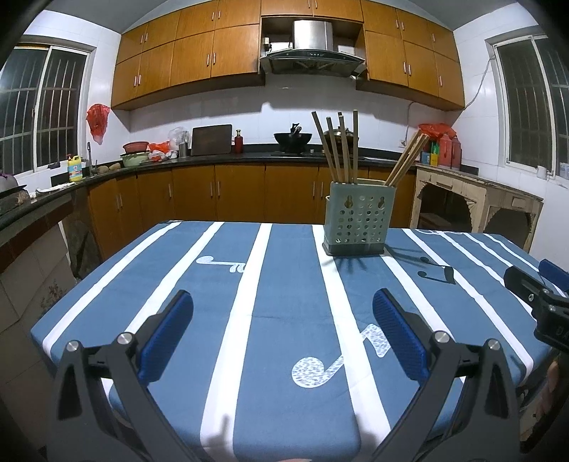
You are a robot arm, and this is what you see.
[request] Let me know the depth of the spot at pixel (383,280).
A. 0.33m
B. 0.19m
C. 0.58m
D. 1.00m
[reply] A
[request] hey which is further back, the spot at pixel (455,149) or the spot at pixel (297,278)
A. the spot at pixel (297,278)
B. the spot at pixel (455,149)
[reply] B
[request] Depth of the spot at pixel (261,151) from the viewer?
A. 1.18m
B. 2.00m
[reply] B
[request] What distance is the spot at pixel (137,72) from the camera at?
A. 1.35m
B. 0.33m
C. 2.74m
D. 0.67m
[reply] A
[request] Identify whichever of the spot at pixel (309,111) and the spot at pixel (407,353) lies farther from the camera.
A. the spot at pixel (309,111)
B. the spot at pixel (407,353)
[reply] A
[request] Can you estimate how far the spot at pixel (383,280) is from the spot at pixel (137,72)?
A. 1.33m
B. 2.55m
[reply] B
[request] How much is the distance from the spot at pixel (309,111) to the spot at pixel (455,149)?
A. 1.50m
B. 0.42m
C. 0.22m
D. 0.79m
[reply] A
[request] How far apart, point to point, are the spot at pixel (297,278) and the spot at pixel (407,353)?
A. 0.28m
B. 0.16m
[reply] A
